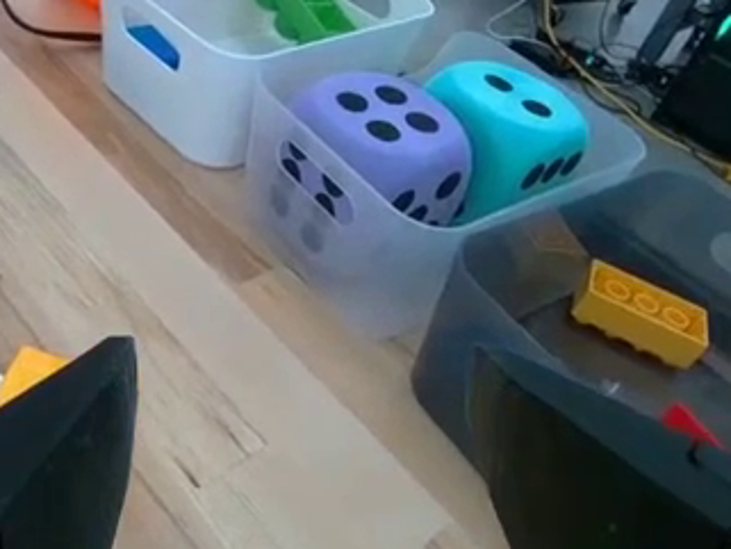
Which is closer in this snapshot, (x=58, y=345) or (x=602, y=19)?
(x=58, y=345)

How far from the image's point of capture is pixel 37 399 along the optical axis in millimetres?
78

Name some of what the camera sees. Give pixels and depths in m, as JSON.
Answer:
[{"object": "purple die", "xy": [383, 140], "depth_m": 0.355}, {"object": "cyan die", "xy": [515, 128], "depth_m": 0.403}]

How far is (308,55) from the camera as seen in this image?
40.9 cm

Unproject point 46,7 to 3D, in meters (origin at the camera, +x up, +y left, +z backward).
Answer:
(0.198, 0.235, -0.511)

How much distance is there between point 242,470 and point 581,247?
240 millimetres

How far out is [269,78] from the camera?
1.283 ft

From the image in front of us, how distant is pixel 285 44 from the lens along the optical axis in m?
0.54

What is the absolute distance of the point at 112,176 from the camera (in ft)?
1.32

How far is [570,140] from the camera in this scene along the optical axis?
0.42 m

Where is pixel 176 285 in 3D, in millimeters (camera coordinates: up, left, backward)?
(-6, 95, -362)

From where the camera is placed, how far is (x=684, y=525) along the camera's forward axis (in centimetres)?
6.9

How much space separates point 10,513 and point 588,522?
5.7 centimetres

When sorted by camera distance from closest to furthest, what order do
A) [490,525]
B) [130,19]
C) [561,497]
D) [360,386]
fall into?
1. [561,497]
2. [490,525]
3. [360,386]
4. [130,19]

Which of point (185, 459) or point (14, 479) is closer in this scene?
point (14, 479)

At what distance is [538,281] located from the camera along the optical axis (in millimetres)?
426

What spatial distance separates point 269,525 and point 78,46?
0.36 meters

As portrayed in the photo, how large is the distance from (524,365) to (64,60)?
0.46 metres
